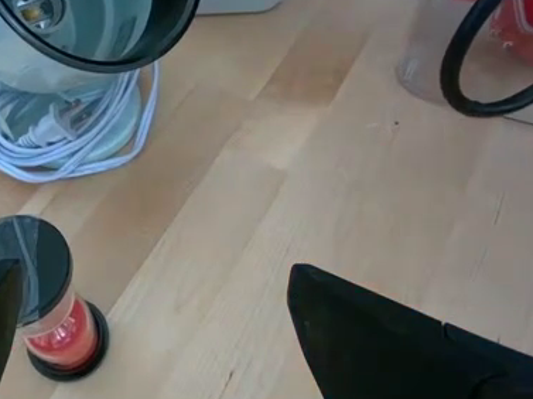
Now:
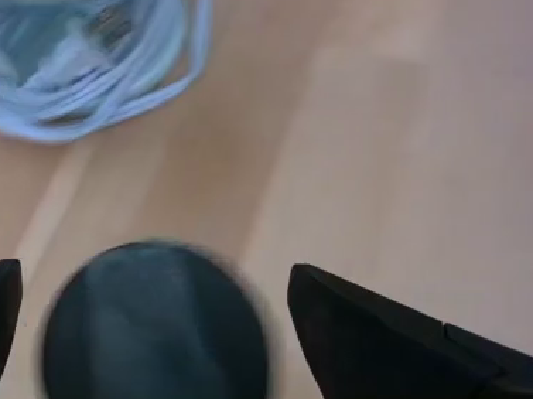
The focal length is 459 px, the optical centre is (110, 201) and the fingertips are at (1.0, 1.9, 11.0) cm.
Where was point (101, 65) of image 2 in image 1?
[67, 137]
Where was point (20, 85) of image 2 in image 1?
[13, 141]
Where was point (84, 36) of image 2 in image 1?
[58, 116]
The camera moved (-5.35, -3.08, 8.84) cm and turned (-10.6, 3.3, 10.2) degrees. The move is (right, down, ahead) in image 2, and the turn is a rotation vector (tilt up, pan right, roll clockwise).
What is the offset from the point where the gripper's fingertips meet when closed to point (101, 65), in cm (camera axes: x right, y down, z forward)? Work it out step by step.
Match in image 1: (67, 137)
Lens distortion: small
Without the rotation = (67, 137) rotated by (10.6, -3.3, -10.2) degrees = (19, 58)
Shift in x = 19 - 101 = -82 px
Pixels from centre = 19 - 110 = -91 px
Depth = (focal length × move right - pixels from centre × move ahead) / shift = (459 × (-5.35) - (-91) × 8.84) / (-82) = (-2455.65 - (-804.44)) / (-82) = -1651.21 / (-82) = 20.1 cm
Right of the camera = (x - centre x) × depth / focal length = (101 - 110) × 20.1 / 459 = -0.4 cm
Down from the camera = (y - centre y) × depth / focal length = (65 - 201) × 20.1 / 459 = -6.0 cm
Offset = (right, down, depth) - fingertips = (-0.4, -6.0, 20.1) - (1.0, 1.9, 11.0) = (-1.4, -7.9, 9.1) cm
Would the fingertips close on that exact spot? no
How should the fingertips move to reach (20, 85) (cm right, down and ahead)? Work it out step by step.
Match in image 1: (13, 141)
Lens distortion: small
Without the rotation = (13, 141) rotated by (10.6, -3.3, -10.2) degrees = (-37, 72)
Shift in x = -37 - 20 = -57 px
Pixels from centre = -37 - 110 = -147 px
Depth = (focal length × move right - pixels from centre × move ahead) / shift = (459 × (-5.35) - (-147) × 8.84) / (-57) = (-2455.65 - (-1299.48)) / (-57) = -1156.17 / (-57) = 20.3 cm
Right of the camera = (x - centre x) × depth / focal length = (20 - 110) × 20.3 / 459 = -4.0 cm
Down from the camera = (y - centre y) × depth / focal length = (85 - 201) × 20.3 / 459 = -5.1 cm
Offset = (right, down, depth) - fingertips = (-4.0, -5.1, 20.3) - (1.0, 1.9, 11.0) = (-5.0, -7.0, 9.3) cm
Would the fingertips close on that exact spot? no
